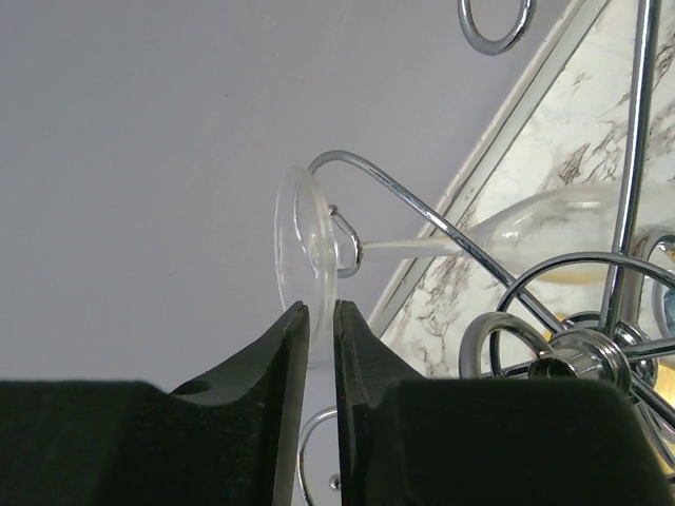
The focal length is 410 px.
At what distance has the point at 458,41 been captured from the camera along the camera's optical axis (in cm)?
39.7

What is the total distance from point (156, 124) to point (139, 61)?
0.047m

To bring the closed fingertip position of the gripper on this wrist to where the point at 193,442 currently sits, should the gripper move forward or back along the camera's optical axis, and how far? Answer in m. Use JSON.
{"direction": "back", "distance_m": 0.105}

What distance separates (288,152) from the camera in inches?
15.42

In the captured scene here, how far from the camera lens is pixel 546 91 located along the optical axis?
1.432 feet

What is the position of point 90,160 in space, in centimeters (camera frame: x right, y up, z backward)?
(-19.2, 7.5, -31.3)

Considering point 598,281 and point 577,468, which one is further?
point 598,281

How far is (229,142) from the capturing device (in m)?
0.357

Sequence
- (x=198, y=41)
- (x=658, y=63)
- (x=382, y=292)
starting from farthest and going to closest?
(x=382, y=292) > (x=658, y=63) > (x=198, y=41)

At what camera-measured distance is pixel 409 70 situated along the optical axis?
0.394 meters

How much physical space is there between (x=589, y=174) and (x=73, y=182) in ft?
1.501

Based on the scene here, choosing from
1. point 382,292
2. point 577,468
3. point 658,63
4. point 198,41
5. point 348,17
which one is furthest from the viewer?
point 382,292

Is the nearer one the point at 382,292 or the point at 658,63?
the point at 658,63

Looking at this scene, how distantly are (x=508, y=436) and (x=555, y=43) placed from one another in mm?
513

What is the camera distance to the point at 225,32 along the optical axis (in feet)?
0.982

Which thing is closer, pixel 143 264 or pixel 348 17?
pixel 348 17

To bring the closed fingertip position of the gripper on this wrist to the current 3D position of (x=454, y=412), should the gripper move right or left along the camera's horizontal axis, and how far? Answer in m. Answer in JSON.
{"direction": "right", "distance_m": 0.016}

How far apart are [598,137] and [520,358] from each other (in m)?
0.239

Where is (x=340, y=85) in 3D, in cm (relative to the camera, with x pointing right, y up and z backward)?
(-0.1, 15.6, -37.1)

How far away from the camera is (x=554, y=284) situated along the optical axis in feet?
1.387

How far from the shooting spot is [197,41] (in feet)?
0.969

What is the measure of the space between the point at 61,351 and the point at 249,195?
9.80 inches

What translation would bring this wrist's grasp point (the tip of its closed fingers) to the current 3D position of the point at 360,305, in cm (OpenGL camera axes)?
(3.5, -5.1, -47.3)

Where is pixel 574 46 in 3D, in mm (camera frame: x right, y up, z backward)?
(237, 215, -415)

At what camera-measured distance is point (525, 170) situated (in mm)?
452

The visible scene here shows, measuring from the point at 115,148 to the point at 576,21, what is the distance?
0.452m

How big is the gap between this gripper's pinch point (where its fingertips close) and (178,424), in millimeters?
109
